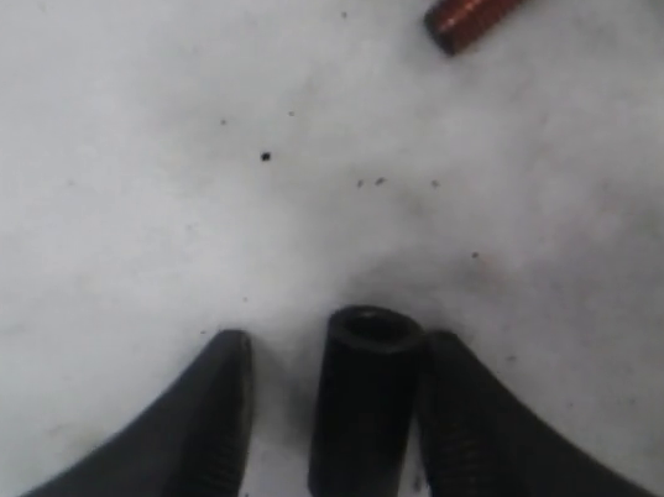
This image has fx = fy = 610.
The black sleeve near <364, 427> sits 10.6 cm from the camera.
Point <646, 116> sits 10.4 cm from the camera.
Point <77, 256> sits 11.2 cm from the camera.
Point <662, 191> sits 10.8 cm from the camera.
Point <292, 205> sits 10.9 cm from the camera.
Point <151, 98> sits 10.3 cm from the camera.
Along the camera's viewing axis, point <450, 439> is 9.8 cm out.
